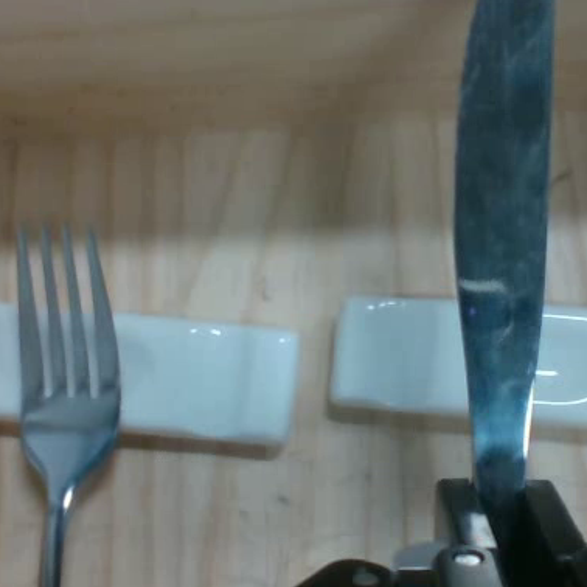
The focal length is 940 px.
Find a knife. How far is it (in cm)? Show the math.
Location: (503, 115)
Endpoints: (456, 281), (542, 284)
Apparent span = √((542 − 456)² + (284 − 281)²) = 86 px
Physical span ≈ 1.6 cm
Distance from the camera = focal length × physical span ÷ apparent span = 940 × 1.6 ÷ 86 = 17.5 cm
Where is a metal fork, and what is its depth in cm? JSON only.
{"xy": [69, 421], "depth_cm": 26.3}
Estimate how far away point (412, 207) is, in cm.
28.4
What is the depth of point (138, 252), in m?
0.285
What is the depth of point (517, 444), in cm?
17.6
